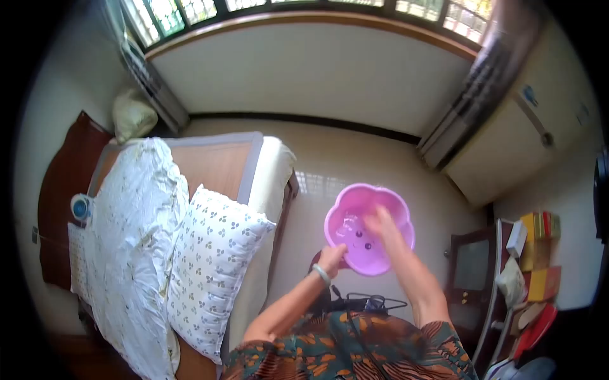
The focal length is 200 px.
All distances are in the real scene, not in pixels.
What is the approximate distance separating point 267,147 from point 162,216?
68.6cm

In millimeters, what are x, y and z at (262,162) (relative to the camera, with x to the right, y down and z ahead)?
(-229, -146, 860)

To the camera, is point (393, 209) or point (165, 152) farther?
point (165, 152)

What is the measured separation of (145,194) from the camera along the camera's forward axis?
0.89 metres

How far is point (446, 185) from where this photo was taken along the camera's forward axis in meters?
1.32

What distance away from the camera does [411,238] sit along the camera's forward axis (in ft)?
1.65

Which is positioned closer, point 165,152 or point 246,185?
point 246,185

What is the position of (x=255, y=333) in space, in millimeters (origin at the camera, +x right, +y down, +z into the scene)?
(-118, 284, 310)

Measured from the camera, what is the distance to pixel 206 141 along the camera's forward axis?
38.52 inches

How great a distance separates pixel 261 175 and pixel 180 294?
2.059ft

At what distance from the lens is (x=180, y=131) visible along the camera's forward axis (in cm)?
156.6

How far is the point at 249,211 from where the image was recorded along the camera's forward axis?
0.69 meters

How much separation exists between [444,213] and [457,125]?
2.442ft

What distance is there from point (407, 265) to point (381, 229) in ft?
0.41

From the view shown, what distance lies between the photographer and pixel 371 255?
56.8 cm

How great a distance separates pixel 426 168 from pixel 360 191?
3.853ft

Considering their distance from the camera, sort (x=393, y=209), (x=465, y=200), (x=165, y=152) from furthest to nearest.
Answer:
1. (x=465, y=200)
2. (x=165, y=152)
3. (x=393, y=209)

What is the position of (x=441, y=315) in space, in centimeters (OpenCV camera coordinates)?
(24.7, 23.4, 25.8)

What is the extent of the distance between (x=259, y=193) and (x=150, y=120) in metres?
1.62

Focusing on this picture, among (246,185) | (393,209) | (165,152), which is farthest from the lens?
(165,152)

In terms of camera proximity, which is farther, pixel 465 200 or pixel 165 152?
pixel 465 200

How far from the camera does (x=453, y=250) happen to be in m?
1.04

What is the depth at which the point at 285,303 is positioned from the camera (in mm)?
370
